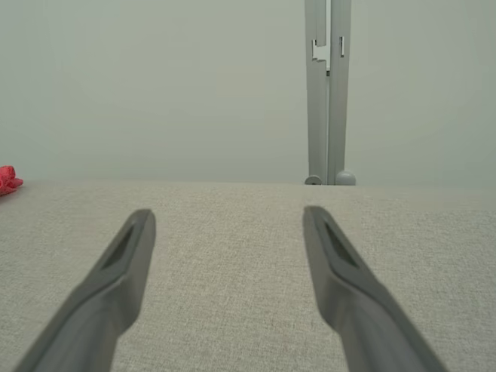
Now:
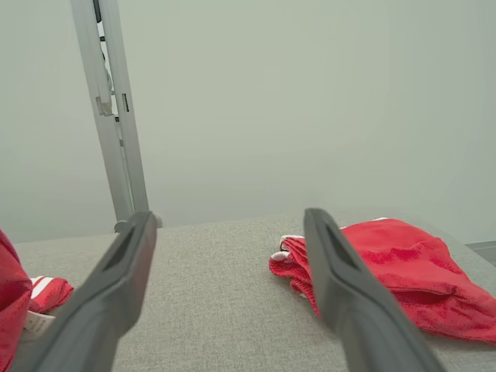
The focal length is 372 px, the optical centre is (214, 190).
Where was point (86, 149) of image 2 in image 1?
[290, 97]
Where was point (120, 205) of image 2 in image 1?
[316, 157]
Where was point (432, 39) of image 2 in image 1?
out of view
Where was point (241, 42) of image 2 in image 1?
out of view
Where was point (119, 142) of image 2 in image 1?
[326, 93]
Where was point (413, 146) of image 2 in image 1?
out of view
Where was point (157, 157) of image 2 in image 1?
[365, 110]
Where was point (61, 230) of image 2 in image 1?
[252, 177]
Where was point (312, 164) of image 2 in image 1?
out of view
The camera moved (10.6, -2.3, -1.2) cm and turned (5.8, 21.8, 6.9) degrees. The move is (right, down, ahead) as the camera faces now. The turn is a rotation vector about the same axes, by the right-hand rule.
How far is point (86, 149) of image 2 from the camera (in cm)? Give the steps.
Match in image 1: (290, 97)
Lens distortion: small
Corrected for the turn = (290, 97) rotated by (-5.8, -21.8, -6.9) degrees = (138, 137)
Parallax in x = 138 - 86 = 52 px
Pixels from centre = 138 - 214 = -76 px
Depth = (focal length * move right - pixels from centre * move ahead) / parallax = (372 * 10.6 - (-76) * (-1.2)) / 52 = (3943.2 - 91.2) / 52 = 3852 / 52 = 74.1 cm
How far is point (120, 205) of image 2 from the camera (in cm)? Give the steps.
Match in image 1: (316, 157)
Lens distortion: small
Corrected for the turn = (316, 157) rotated by (-5.8, -21.8, -6.9) degrees = (170, 192)
Parallax in x = 170 - 120 = 50 px
Pixels from centre = 170 - 214 = -44 px
Depth = (focal length * move right - pixels from centre * move ahead) / parallax = (372 * 10.6 - (-44) * (-1.2)) / 50 = (3943.2 - 52.8) / 50 = 3890.4 / 50 = 77.8 cm
